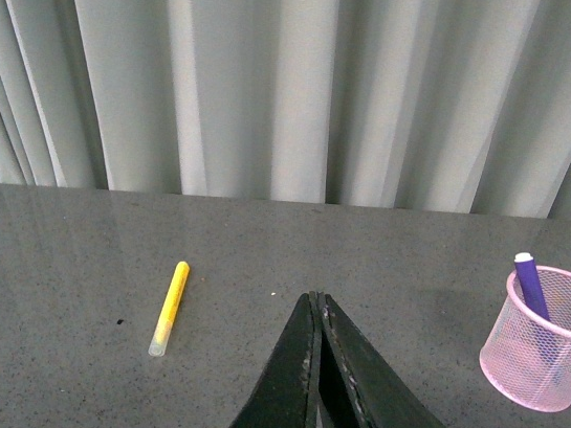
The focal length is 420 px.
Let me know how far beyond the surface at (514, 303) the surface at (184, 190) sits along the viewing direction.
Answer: 34.4 cm
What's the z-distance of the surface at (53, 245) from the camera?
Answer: 54.1 cm
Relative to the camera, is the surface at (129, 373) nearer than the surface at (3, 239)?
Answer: yes
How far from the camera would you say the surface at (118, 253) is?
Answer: 53.2 cm
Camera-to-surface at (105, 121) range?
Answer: 59.8 cm
